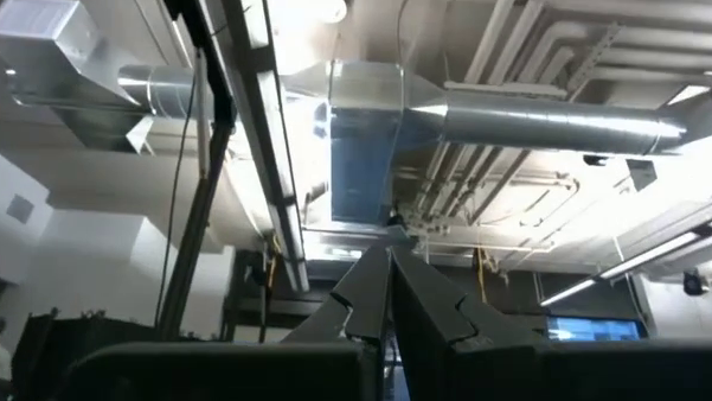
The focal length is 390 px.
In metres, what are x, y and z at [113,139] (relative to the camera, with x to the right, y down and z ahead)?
(-1.235, -0.310, 1.955)

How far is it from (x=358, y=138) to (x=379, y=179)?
41.2 centimetres

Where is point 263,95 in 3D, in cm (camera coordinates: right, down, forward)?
(-32.9, -37.4, 137.8)

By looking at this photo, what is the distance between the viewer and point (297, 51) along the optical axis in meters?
2.066

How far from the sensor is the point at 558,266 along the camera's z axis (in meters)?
4.406

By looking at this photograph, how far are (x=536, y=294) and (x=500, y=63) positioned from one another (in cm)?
340.3

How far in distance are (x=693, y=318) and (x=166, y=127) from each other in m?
5.641

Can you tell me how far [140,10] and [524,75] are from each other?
6.625 feet

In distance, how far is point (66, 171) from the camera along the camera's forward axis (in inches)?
109.08

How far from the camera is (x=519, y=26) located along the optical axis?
75.14 inches

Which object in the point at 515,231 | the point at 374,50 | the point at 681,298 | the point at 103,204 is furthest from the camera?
the point at 681,298

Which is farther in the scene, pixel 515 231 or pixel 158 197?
pixel 515 231

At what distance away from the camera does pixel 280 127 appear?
5.232 ft

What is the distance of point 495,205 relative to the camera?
3.385m

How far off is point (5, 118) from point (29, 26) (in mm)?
1197

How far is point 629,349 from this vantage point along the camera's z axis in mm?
35

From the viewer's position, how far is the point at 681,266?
13.660ft

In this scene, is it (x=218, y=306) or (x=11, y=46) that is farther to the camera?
(x=218, y=306)

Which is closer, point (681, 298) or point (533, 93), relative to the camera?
point (533, 93)

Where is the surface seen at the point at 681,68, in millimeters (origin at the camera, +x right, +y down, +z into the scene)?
(1800, -729, 2097)

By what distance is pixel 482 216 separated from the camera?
3534 mm

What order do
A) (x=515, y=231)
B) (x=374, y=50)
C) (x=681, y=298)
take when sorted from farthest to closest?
(x=681, y=298)
(x=515, y=231)
(x=374, y=50)

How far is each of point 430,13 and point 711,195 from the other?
257.8 cm
